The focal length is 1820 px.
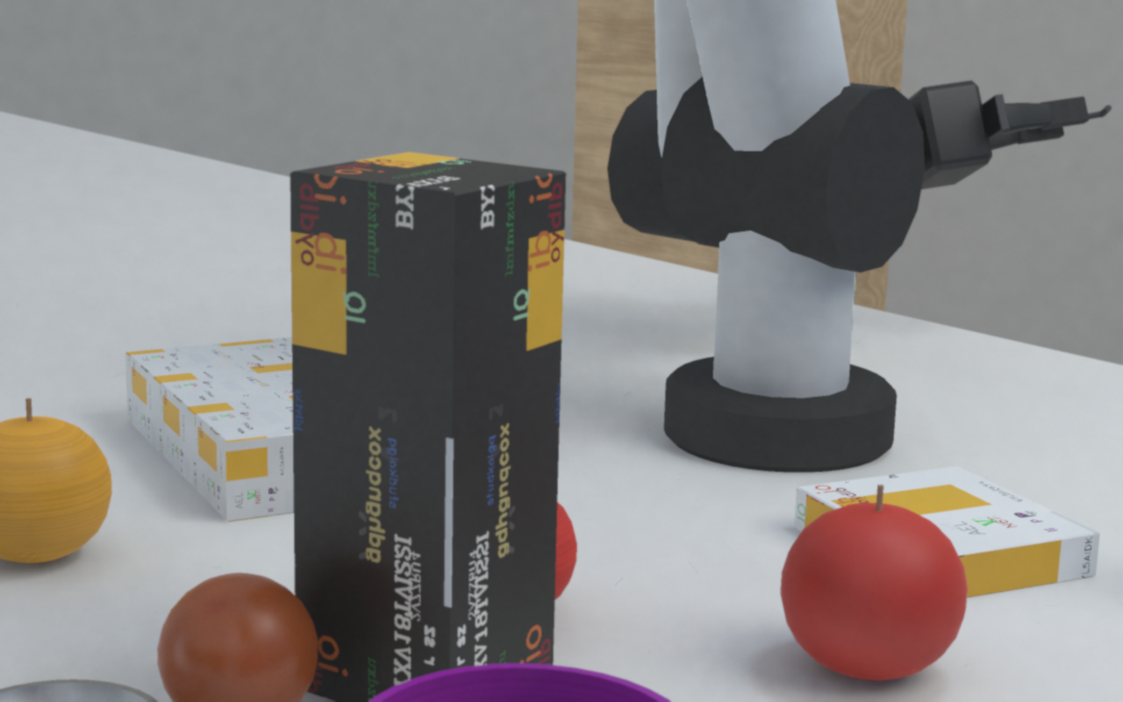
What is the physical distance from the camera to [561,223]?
0.663 m

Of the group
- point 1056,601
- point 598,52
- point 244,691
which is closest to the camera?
point 244,691

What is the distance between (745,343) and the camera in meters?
0.983

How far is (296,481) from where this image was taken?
0.669m

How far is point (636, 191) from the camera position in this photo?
1.186 m

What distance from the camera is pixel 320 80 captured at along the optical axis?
12.405ft

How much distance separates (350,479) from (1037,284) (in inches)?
110.66

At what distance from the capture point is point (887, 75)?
234.1 cm

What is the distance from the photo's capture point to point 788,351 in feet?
3.201

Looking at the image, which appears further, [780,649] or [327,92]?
[327,92]

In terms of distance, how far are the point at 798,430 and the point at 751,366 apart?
48 mm

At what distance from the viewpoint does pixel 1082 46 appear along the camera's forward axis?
3.179 m

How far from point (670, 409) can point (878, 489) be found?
12.19 inches

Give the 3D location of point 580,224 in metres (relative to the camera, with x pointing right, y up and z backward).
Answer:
(0.028, 0.186, -2.670)

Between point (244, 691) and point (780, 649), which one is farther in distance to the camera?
point (780, 649)

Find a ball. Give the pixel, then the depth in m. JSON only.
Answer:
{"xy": [238, 642], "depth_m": 0.625}

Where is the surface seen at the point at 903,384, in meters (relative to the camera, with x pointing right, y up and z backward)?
(0.216, -0.021, -1.151)

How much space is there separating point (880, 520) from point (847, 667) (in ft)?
0.187
